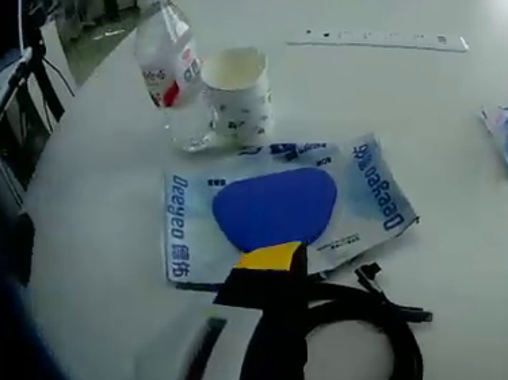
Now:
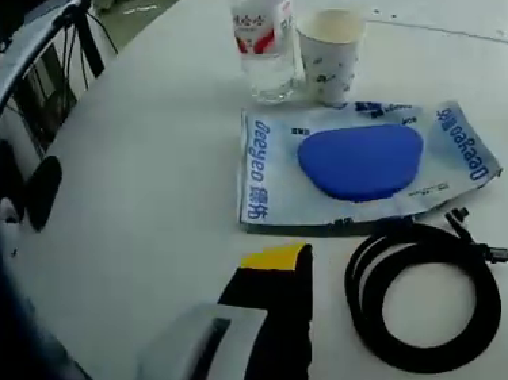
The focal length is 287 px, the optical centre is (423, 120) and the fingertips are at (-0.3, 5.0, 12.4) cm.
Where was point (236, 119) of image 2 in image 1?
[157, 175]
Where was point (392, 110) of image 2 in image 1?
[306, 150]
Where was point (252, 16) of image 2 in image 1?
[155, 71]
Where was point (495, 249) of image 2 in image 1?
[409, 308]
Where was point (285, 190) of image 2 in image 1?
[204, 246]
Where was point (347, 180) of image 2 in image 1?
[259, 235]
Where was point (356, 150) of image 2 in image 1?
[268, 201]
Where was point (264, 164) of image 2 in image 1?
[184, 220]
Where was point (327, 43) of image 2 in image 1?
[225, 91]
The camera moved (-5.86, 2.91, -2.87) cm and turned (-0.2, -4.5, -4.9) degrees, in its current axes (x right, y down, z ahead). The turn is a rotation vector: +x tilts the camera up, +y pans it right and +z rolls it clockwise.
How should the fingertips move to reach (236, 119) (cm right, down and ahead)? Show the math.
Match in image 1: (157, 175)
Lens distortion: too large to triangulate
Estimated depth ~ 24.8 cm
Right of the camera ~ -19.2 cm
Down from the camera ~ 0.0 cm
Offset = (right, down, depth) - fingertips = (-19.2, 0.0, 24.8) - (-0.3, 5.0, 12.4) = (-18.9, -5.0, 12.4) cm
Between the fingers? no
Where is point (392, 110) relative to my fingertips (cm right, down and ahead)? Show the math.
Match in image 1: (306, 150)
Lens distortion: too large to triangulate
Estimated depth ~ 28.7 cm
Right of the camera = (x - centre x) * depth / focal length = (392 - 423) * 28.7 / 287 = -3.1 cm
Down from the camera = (y - centre y) * depth / focal length = (110 - 120) * 28.7 / 287 = -1.0 cm
Offset = (right, down, depth) - fingertips = (-3.1, -1.0, 28.7) - (-0.3, 5.0, 12.4) = (-2.8, -6.0, 16.3) cm
Between the fingers? no
